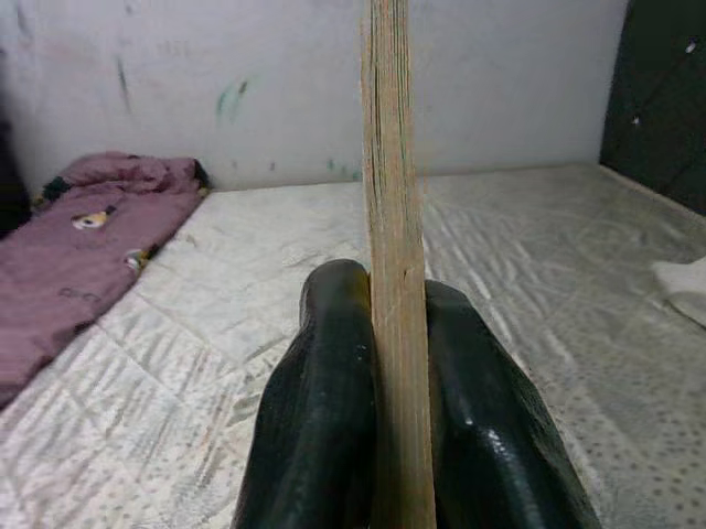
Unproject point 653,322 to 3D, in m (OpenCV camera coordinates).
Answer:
(0.477, 0.094, 0.711)

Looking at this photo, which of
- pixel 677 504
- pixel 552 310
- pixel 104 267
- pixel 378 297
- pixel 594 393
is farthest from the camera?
pixel 104 267

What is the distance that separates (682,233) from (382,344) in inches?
45.00

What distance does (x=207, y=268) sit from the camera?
975 millimetres

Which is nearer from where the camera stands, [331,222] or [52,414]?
[52,414]

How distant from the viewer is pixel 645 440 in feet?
1.692

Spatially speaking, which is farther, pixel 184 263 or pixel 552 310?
pixel 184 263

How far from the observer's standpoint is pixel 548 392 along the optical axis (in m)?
0.586

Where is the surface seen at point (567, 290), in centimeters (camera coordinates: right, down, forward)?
(38.2, 4.9, 80.3)

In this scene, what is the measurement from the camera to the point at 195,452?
545 millimetres

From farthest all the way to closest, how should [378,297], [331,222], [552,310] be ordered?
[331,222], [552,310], [378,297]

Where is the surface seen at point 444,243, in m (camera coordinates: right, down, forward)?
(0.197, -0.045, 0.996)

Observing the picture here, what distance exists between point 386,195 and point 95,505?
1.893 ft

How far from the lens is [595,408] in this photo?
1.840ft

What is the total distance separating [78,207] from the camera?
4.196ft

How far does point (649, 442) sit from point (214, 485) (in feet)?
1.634

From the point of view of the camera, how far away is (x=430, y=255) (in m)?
0.951

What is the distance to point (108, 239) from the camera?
1082 mm

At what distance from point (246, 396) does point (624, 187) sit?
44.92 inches

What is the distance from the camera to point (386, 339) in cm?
7.0

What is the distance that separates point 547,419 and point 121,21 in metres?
1.527

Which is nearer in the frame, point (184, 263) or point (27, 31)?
point (184, 263)

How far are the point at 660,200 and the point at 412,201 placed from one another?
51.28 inches
